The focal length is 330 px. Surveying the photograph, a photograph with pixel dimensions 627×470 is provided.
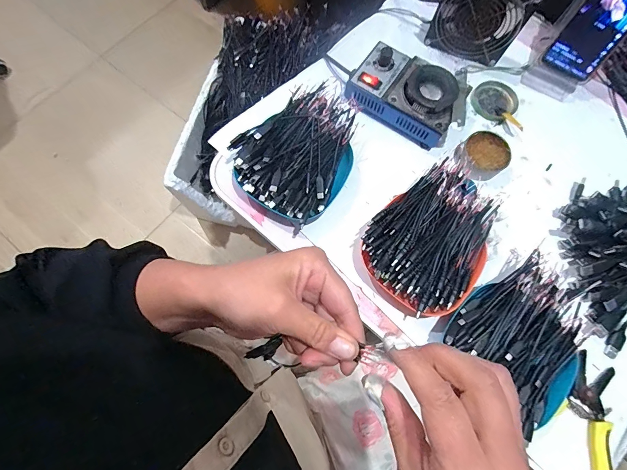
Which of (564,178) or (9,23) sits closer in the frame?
(564,178)

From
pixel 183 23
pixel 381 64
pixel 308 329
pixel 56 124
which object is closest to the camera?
pixel 308 329

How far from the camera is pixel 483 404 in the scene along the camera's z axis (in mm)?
168

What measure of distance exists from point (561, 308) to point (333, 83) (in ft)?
1.268

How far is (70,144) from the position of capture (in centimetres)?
106.5

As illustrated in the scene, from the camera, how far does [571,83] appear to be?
50.3 centimetres

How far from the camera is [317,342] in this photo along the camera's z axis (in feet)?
0.703

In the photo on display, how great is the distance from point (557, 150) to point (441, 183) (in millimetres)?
229

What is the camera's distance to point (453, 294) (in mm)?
383

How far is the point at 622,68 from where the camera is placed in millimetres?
518

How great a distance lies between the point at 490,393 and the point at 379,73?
42.4cm

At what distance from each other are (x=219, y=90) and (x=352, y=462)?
81.7 cm

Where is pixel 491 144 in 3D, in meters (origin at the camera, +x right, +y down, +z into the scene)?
(0.248, -0.126, 0.462)

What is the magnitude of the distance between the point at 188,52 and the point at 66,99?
1.431 feet

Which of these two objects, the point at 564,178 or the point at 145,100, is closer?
the point at 564,178

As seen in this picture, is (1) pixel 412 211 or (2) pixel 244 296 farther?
(1) pixel 412 211

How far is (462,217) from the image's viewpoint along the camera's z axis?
1.318 ft

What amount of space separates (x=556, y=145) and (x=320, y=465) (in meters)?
0.532

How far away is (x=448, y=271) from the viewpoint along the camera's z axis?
38.7 cm

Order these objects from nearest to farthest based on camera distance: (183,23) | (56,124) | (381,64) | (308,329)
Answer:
(308,329)
(381,64)
(56,124)
(183,23)

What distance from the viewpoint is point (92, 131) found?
1077 mm

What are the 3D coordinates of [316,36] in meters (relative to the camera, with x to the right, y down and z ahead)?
(0.007, -0.467, 0.776)

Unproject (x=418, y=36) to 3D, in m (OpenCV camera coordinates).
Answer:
(0.172, -0.325, 0.542)
